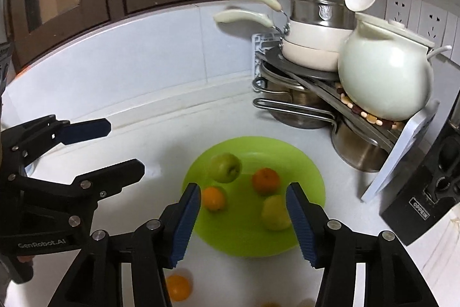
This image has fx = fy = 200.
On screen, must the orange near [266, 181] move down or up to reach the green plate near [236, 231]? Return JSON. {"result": "down"}
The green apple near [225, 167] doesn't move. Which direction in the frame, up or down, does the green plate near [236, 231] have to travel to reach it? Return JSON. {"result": "up"}
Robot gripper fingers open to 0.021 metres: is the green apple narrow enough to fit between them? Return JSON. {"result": false}
